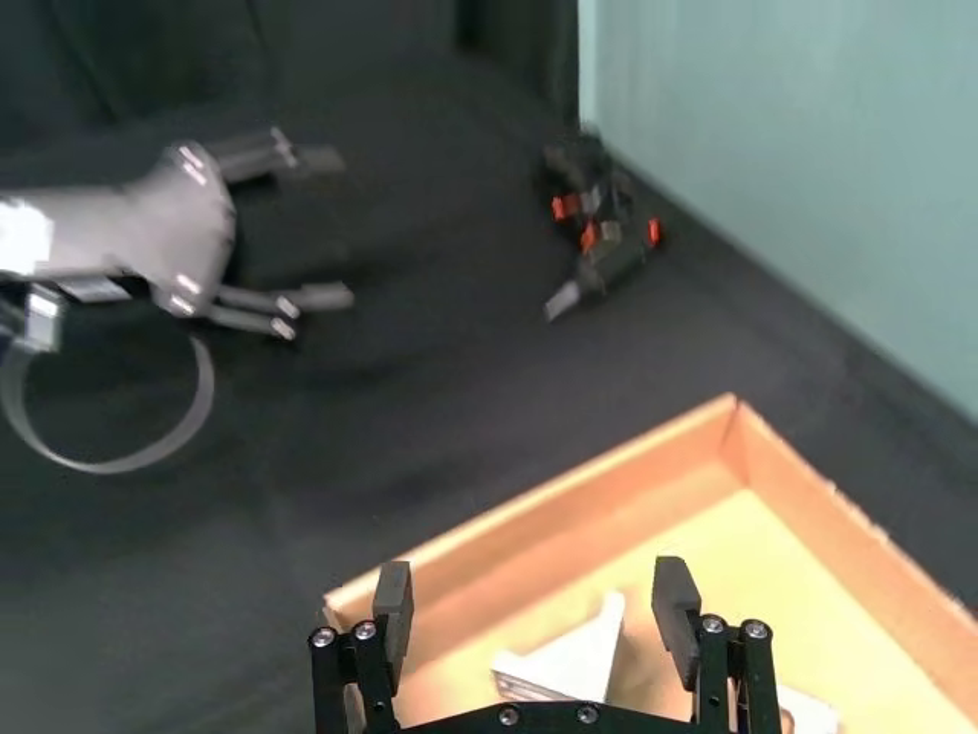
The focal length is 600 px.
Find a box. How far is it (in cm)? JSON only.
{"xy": [711, 490], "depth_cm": 29.3}
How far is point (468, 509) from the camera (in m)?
0.295
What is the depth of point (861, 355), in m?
0.344
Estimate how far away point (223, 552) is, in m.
0.282
